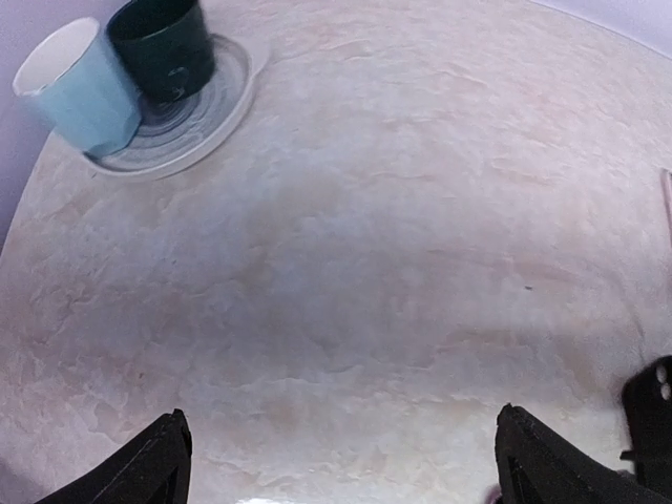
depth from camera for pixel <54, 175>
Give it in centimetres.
Around 29.9 cm.
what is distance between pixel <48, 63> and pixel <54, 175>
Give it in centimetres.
Around 13.4 cm.
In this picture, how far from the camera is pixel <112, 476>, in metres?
Around 0.058 m.
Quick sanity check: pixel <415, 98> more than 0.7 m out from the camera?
No.
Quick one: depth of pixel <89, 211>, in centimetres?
Around 28.4 cm.
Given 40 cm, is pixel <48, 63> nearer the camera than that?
Yes.
